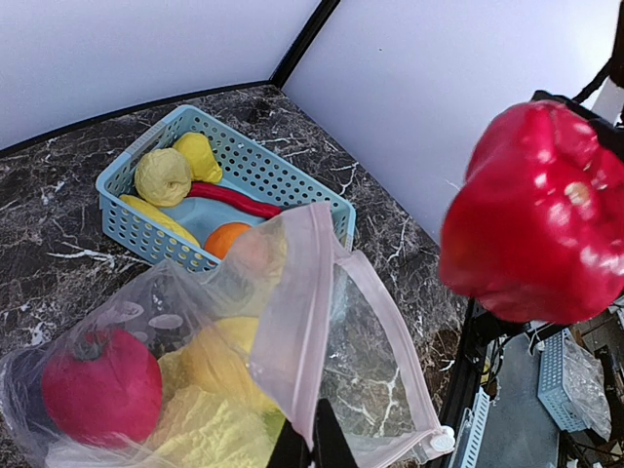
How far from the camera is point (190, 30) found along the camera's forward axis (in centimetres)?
47.2

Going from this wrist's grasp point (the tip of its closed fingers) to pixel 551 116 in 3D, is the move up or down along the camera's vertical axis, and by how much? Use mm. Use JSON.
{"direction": "up", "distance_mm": 91}

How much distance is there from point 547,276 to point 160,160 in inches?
14.30

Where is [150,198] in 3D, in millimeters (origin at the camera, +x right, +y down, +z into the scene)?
(-172, -42, 348)

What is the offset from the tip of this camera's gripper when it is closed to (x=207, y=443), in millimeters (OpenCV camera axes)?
(-82, 116, 138)

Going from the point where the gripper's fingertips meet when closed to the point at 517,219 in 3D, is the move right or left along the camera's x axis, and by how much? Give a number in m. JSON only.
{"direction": "right", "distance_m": 0.055}

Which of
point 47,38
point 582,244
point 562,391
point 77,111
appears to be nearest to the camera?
point 582,244

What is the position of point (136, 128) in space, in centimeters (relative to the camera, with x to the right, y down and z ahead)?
(-26.3, -16.9, 46.6)

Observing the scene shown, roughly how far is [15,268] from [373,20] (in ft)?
2.67

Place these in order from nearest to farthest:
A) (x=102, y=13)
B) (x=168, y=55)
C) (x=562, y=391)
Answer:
(x=102, y=13)
(x=168, y=55)
(x=562, y=391)

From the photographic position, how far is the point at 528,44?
1.657ft

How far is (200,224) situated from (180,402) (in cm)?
24.5

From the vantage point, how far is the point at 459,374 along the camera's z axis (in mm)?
533

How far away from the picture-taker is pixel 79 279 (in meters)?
0.30

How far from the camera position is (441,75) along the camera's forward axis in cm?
64.2

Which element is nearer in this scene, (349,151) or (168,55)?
(168,55)

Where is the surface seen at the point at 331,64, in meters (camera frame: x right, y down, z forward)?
(0.071, -0.427, 0.763)

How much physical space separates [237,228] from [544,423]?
0.87 m

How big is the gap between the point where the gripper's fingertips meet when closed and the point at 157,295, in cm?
27.9

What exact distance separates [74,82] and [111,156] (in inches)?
5.05

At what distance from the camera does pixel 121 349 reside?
21.5 cm

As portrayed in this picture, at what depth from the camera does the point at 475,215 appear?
0.09 metres

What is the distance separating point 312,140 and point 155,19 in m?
0.42

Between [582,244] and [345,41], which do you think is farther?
[345,41]

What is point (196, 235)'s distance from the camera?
417 mm

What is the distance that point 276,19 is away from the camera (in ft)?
2.04

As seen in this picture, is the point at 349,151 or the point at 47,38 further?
the point at 349,151
